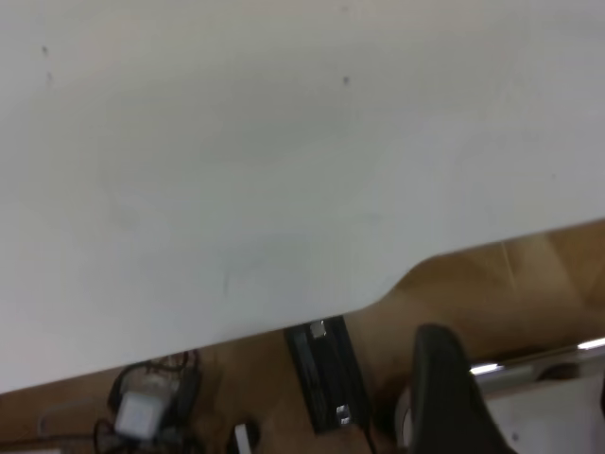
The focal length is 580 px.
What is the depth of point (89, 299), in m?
0.40
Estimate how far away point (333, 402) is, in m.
1.23
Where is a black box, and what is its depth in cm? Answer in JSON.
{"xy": [327, 374], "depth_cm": 123.5}
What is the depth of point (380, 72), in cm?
41.8
